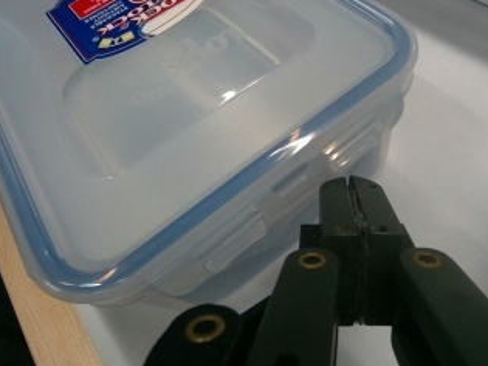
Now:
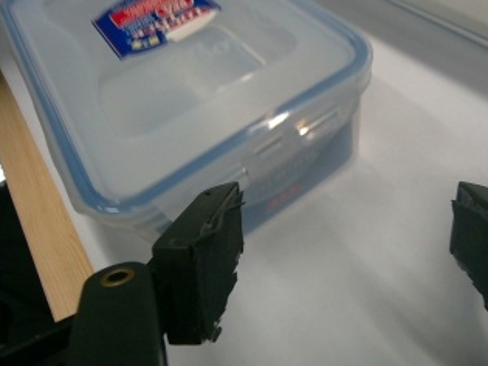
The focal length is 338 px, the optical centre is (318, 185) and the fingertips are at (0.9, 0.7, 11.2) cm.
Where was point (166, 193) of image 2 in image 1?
[158, 256]
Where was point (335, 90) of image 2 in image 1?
[373, 98]
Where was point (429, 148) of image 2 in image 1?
[473, 150]
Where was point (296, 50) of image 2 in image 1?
[317, 43]
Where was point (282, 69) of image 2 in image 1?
[302, 69]
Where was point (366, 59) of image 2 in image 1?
[409, 53]
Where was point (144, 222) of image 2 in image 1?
[132, 296]
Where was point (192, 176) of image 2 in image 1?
[193, 228]
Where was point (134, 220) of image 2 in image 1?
[116, 297]
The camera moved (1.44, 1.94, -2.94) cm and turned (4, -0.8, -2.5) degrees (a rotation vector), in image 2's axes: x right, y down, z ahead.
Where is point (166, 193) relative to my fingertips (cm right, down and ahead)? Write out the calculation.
In image 1: (158, 256)
Lens distortion: small
Without the rotation = (158, 256) rotated by (-4, 0.8, 2.5) degrees = (158, 273)
Shift in y = 273 - 193 = 80 px
Pixels from centre = 273 - 185 = 88 px
Depth = (focal length * move down - pixels from centre * move ahead) / shift = (338 * 1.94 - 88 * (-2.94)) / 80 = (655.72 - (-258.72)) / 80 = 914.44 / 80 = 11.4 cm
Right of the camera = (x - centre x) * depth / focal length = (166 - 318) * 11.4 / 338 = -5.1 cm
Down from the camera = (y - centre y) * depth / focal length = (193 - 185) * 11.4 / 338 = 0.3 cm
Offset = (right, down, depth) - fingertips = (-5.1, 0.3, 11.4) - (0.9, 0.7, 11.2) = (-6.0, -0.4, 0.2) cm
Between the fingers? no
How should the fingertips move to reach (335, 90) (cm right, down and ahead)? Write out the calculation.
In image 1: (373, 98)
Lens distortion: small
Without the rotation = (373, 98) rotated by (-4, 0.8, 2.5) degrees = (380, 125)
Shift in x = 380 - 335 = 45 px
Pixels from centre = 380 - 318 = 62 px
Depth = (focal length * move right - pixels from centre * move ahead) / shift = (338 * 1.44 - 62 * (-2.94)) / 45 = (486.72 - (-182.28)) / 45 = 669 / 45 = 14.9 cm
Right of the camera = (x - centre x) * depth / focal length = (335 - 318) * 14.9 / 338 = 0.7 cm
Down from the camera = (y - centre y) * depth / focal length = (90 - 185) * 14.9 / 338 = -4.2 cm
Offset = (right, down, depth) - fingertips = (0.7, -4.2, 14.9) - (0.9, 0.7, 11.2) = (-0.2, -4.9, 3.7) cm
Between the fingers? no
